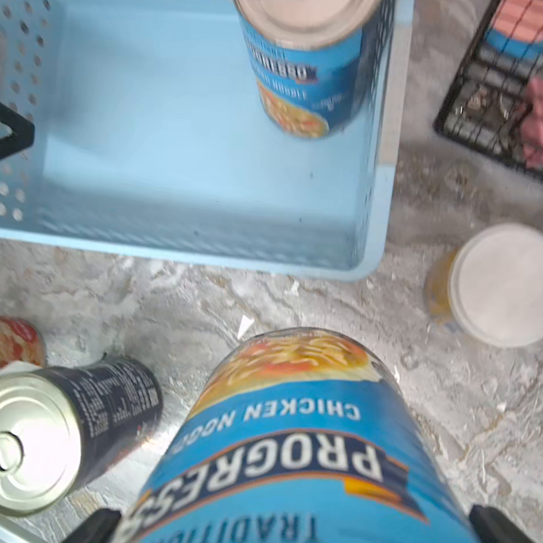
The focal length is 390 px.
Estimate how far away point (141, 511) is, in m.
0.068
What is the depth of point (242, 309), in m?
0.316
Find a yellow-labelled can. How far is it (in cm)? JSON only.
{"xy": [506, 283], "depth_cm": 22.6}
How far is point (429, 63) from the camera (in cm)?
31.1
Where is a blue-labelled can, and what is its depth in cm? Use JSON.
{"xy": [281, 475], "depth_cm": 6.5}
